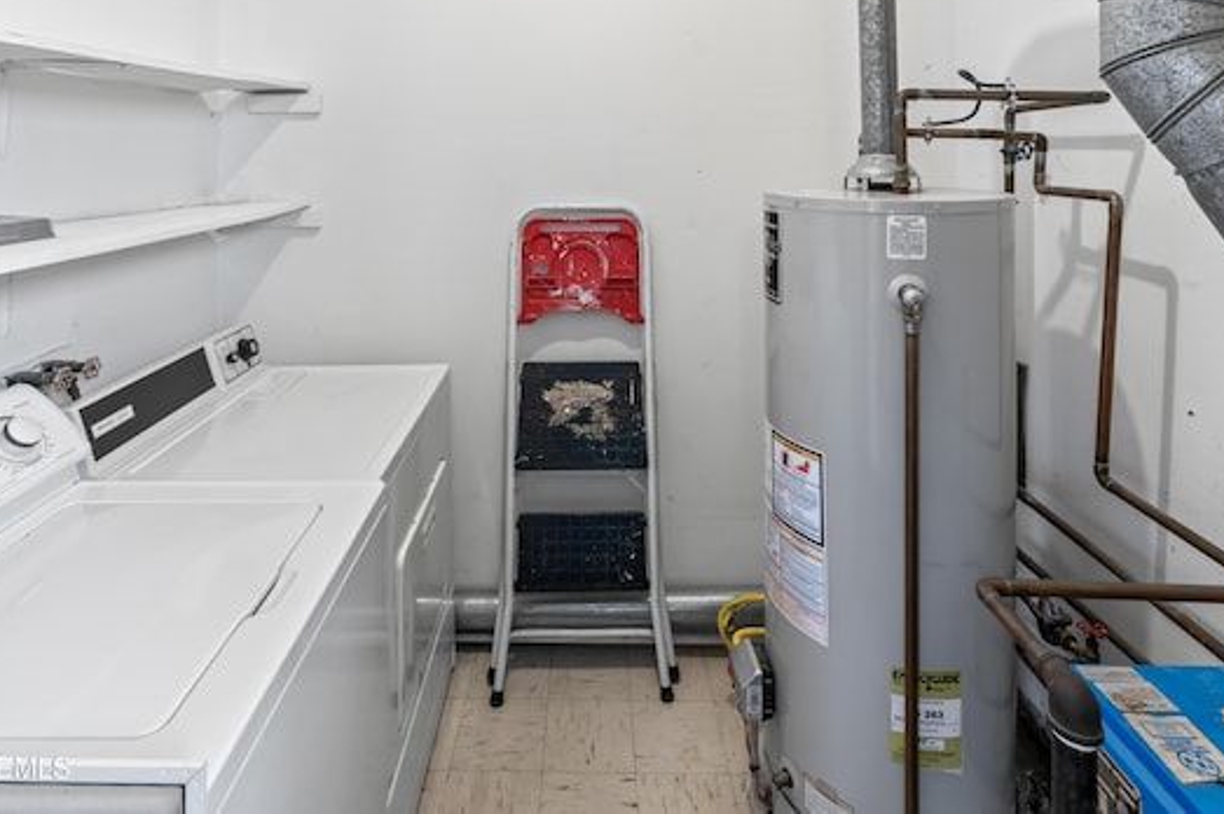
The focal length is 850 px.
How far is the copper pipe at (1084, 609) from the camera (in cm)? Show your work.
Edge pixels: (1016, 549), (1143, 661)
Real size ≈ 35.2 cm
Size in pixels = √((1143 − 1016)² + (661 − 549)²) = 169 px
Depth = focal length × real size ÷ size in pixels = 850 × 35.2 ÷ 169 = 177.0 cm
